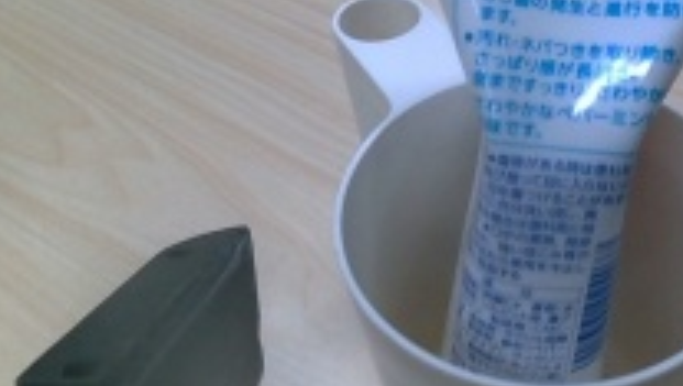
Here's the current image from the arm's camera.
Out of the surface at column 275, row 146 and the handle at column 387, row 51, which is closer in?
the handle at column 387, row 51

